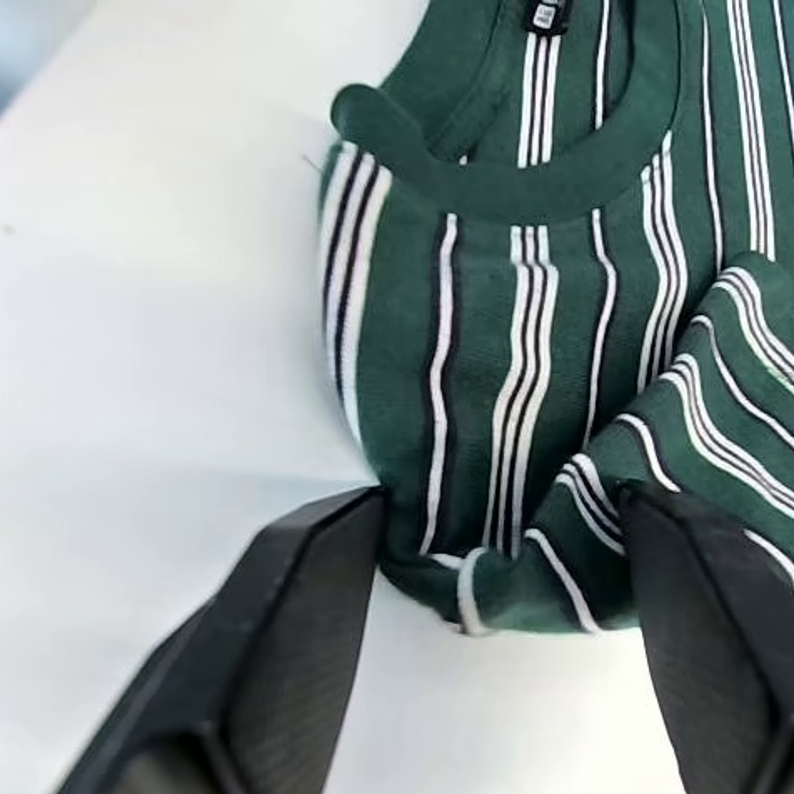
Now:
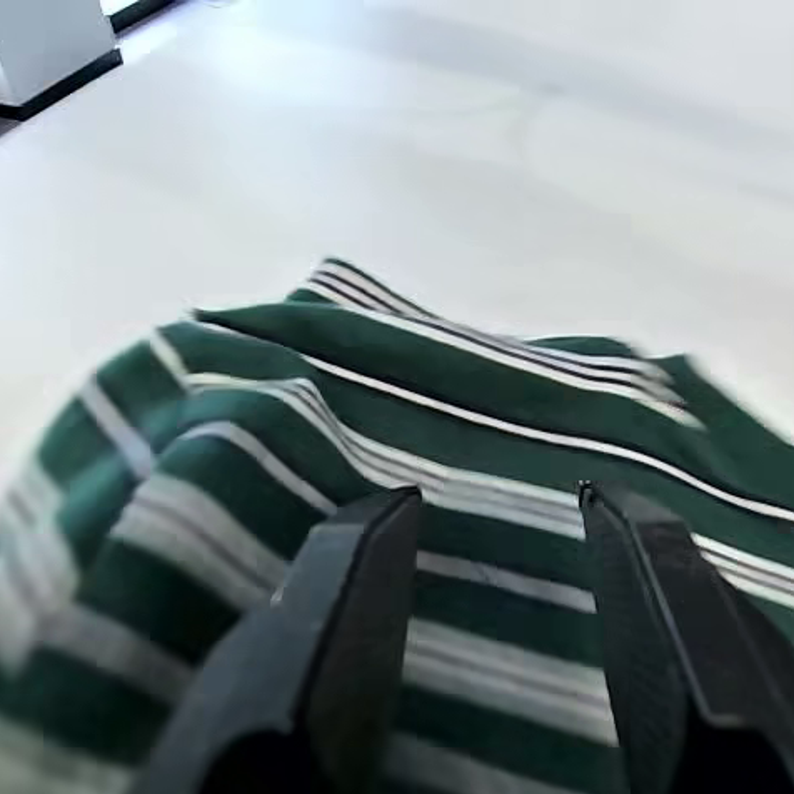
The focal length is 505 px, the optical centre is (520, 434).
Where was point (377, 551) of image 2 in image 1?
on the gripper
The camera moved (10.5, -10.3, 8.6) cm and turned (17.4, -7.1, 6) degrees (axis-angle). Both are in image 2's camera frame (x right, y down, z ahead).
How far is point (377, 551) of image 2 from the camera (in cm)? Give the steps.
Same point in image 1: it moves with the camera, so can't triangulate
Estimated depth ≈ 7.3 cm
